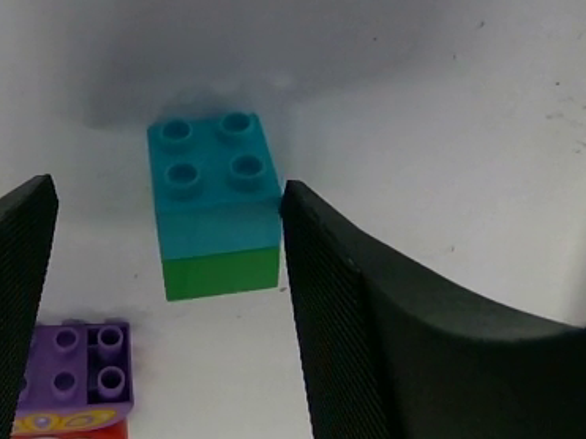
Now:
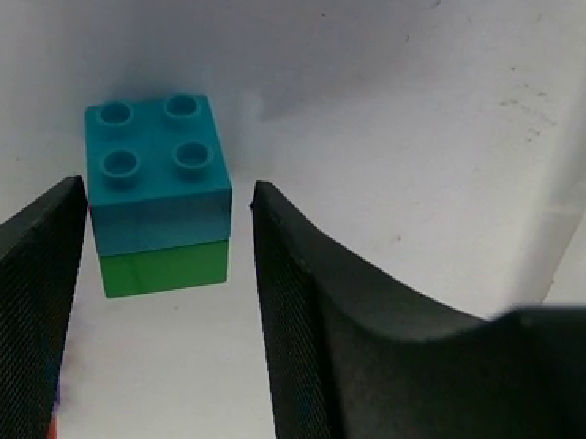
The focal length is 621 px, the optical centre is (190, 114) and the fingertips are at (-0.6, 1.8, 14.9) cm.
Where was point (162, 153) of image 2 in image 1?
[219, 165]
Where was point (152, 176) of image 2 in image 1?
[210, 186]
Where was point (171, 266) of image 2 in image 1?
[227, 270]
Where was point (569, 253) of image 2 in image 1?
out of view
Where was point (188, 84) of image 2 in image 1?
[245, 103]
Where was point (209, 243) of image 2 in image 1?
[262, 249]
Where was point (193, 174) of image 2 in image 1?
[247, 184]
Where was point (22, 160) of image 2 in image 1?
[102, 177]
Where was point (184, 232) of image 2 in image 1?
[238, 238]
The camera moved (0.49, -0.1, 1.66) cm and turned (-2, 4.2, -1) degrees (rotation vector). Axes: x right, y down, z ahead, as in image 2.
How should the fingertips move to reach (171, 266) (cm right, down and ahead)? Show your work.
Same point in image 1: (227, 270)
Lens distortion: small
With the camera's turn undone = (227, 270) rotated by (2, -4.2, 1) degrees = (179, 247)
Parallax in y = 247 - 266 = -19 px
Pixels from centre = 247 - 114 = 133 px
Depth = (focal length * move down - pixels from centre * move ahead) / parallax = (621 * (-0.1) - 133 * 1.66) / (-19) = (-62.1 - 220.78) / (-19) = -282.88 / (-19) = 14.9 cm
Right of the camera = (x - centre x) * depth / focal length = (171 - 190) * 14.9 / 621 = -0.5 cm
Down from the camera = (y - centre y) * depth / focal length = (266 - 114) * 14.9 / 621 = 3.6 cm
Offset = (right, down, depth) - fingertips = (-0.5, 3.6, 14.9) - (-0.6, 1.8, 14.9) = (0.1, 1.8, 0.0) cm
Would closing now pinch that exact spot? maybe
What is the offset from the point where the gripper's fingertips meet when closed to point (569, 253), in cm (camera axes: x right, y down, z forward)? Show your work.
Same point in image 1: out of view, so can't triangulate
Estimated depth ~ 20.2 cm
Right of the camera ~ 12.5 cm
Down from the camera ~ 4.6 cm
Offset = (right, down, depth) - fingertips = (12.5, 4.6, 20.2) - (-0.6, 1.8, 14.9) = (13.1, 2.8, 5.3) cm
Would closing now pinch that exact spot? no
